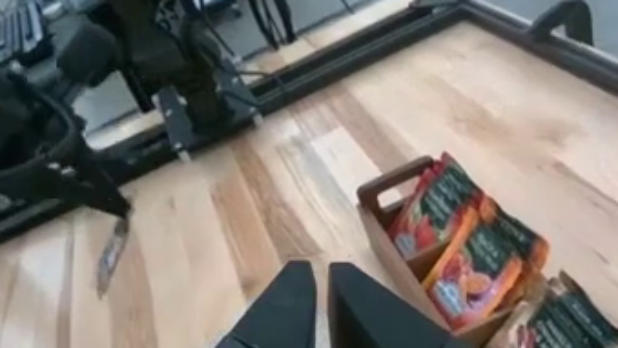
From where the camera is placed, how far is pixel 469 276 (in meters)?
0.404

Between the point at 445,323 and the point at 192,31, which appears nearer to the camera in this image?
the point at 445,323

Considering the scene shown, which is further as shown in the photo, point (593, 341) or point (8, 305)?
point (8, 305)

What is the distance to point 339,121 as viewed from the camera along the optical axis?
716mm

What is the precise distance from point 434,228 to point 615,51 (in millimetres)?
2004

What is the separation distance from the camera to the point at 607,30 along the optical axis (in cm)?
228.7

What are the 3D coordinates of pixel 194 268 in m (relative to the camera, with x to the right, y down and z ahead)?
(-0.116, 0.095, 0.587)

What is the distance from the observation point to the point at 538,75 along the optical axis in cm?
65.6

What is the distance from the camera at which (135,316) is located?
0.558 m

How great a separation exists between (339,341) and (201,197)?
605mm

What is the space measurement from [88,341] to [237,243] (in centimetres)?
17.3

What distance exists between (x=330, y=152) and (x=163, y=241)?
211 mm

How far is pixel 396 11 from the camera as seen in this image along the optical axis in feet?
2.842

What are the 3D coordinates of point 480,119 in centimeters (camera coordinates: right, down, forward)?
(17.6, -5.6, 62.9)

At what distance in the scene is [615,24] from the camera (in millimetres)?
2307

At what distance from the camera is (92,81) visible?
417mm

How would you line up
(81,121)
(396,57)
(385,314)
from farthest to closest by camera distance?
(396,57) → (81,121) → (385,314)

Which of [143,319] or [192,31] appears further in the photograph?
[192,31]

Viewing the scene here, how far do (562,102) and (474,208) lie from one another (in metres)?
0.244

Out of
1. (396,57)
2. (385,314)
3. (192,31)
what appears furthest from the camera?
(396,57)

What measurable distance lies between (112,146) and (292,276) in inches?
31.02

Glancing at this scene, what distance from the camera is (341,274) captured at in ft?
0.328

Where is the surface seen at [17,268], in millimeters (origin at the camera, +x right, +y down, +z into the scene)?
(-357, 116, 693)
